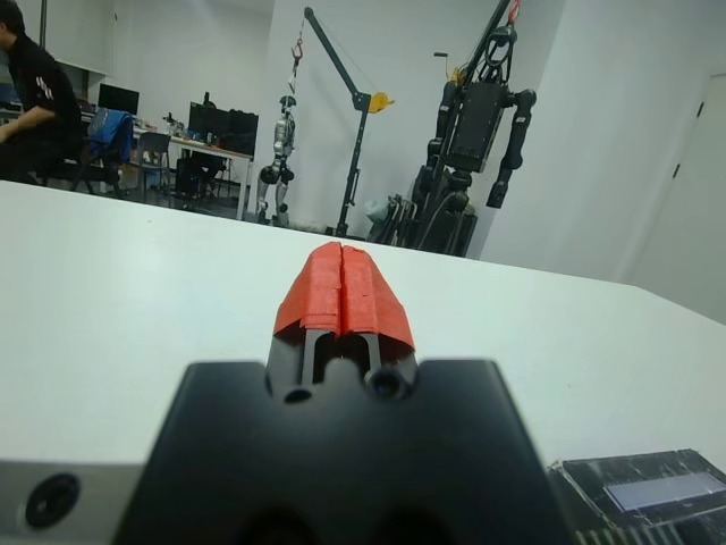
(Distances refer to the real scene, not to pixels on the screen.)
**Question:** Find the distance between point <33, 23> and point <395, 232>.
**Answer:** Around 11.2 ft.

**Question:** Distance of point <177, 53> from the lens?
**Answer:** Around 10.6 ft.

**Question:** Which object has the greater depth, point <395, 232> or point <104, 300>?
**Answer:** Point <395, 232>.

**Question:** Would point <492, 120> be farther from the viewpoint than point <622, 168>?
**Answer:** Nope.

**Question:** depth from camera for point <33, 23>
**Answer:** Around 8.5 ft.

**Question:** Estimate the distance from the camera to point <670, 173>.
**Answer:** Around 7.6 ft.

